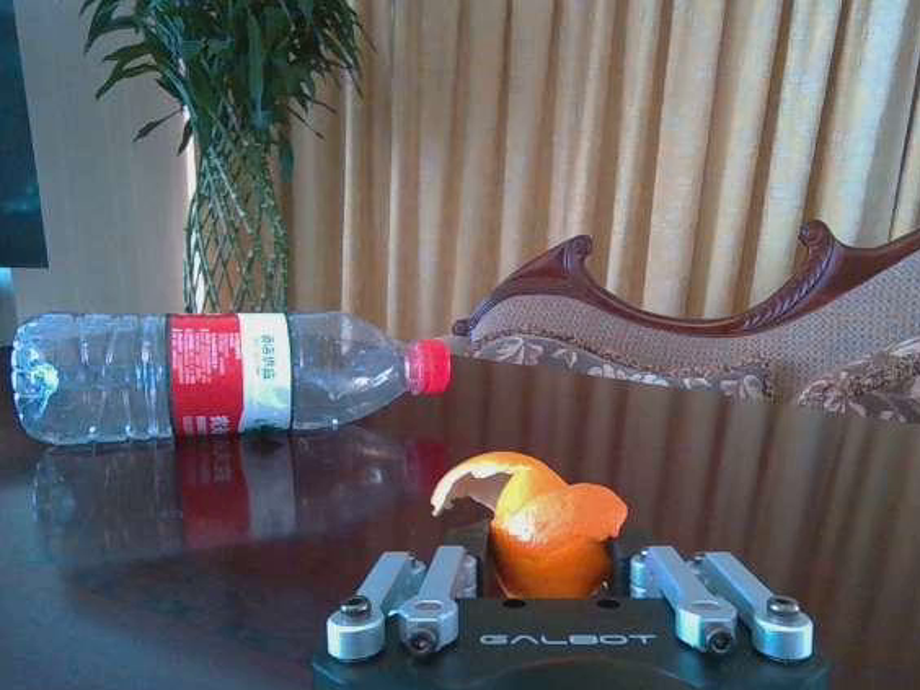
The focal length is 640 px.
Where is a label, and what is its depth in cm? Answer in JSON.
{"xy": [230, 359], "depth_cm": 31.1}
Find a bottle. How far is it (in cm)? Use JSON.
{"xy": [95, 379], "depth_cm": 28.9}
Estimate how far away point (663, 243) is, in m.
2.10
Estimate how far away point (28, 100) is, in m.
1.83
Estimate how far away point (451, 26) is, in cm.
217.8
